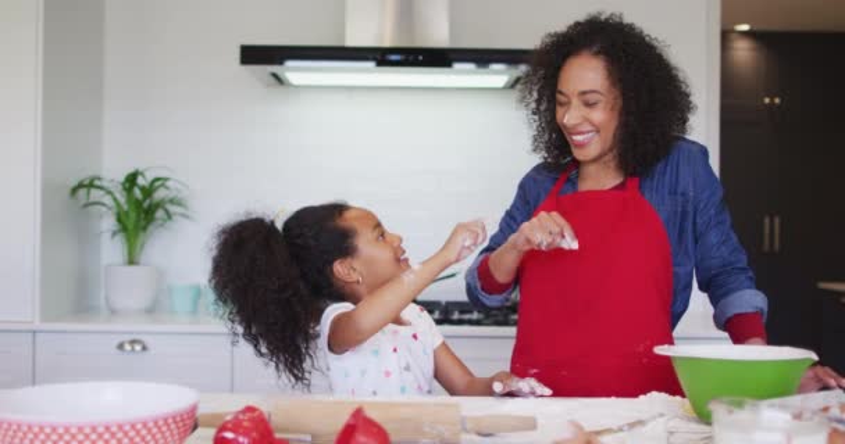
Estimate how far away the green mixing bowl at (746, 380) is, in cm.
106.7
